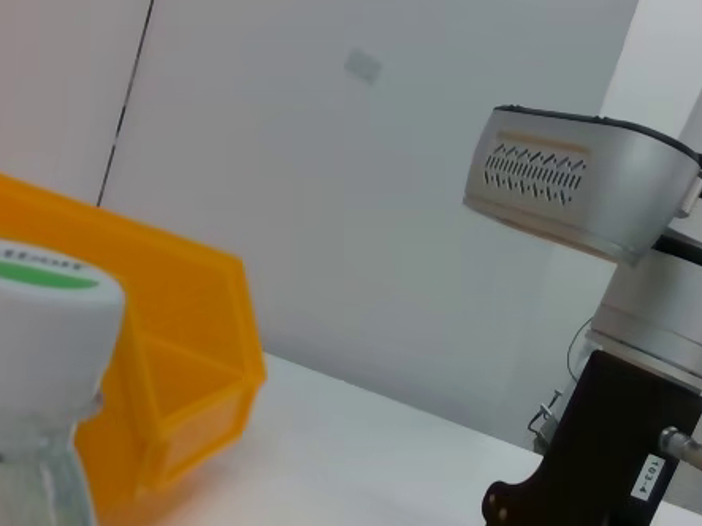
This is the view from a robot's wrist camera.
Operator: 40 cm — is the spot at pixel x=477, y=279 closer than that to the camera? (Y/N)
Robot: N
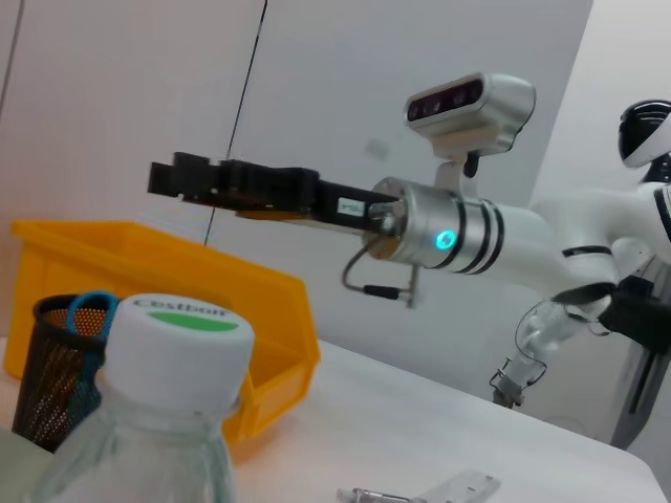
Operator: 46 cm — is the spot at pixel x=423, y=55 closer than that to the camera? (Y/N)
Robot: N
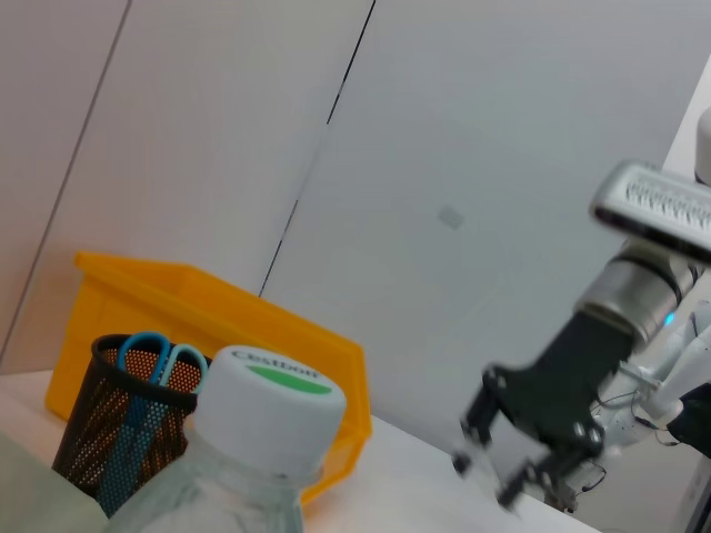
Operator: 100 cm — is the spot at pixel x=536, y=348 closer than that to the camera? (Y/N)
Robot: Y
